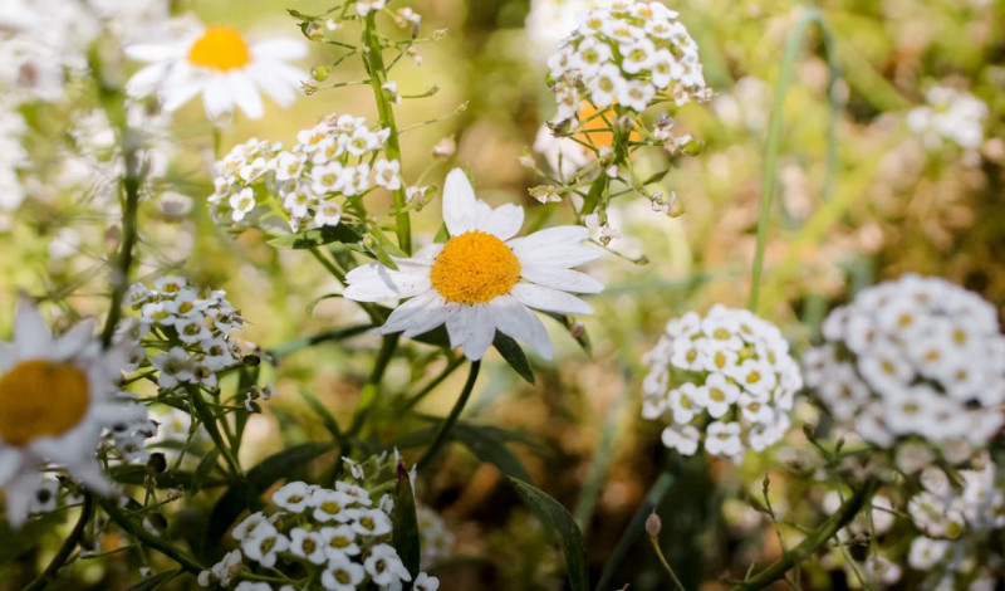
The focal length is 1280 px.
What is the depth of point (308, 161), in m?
0.172
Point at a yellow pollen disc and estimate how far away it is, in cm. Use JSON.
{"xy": [475, 269], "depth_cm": 17.3}
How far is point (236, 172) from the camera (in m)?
0.177
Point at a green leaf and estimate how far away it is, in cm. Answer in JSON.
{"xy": [259, 486], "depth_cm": 19.0}
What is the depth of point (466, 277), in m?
0.172
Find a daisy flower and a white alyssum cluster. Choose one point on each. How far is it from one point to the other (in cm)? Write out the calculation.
Daisy flower: at (483, 277), depth ≈ 17.2 cm
White alyssum cluster: at (303, 175), depth ≈ 17.1 cm
Gap in the image plane ≈ 2.7 cm
Depth gap = 17.2 − 17.1 = 0.1 cm
Total distance = √(gap in the image plane² + depth gap²) = √(2.7² + 0.1²) = 2.7 cm
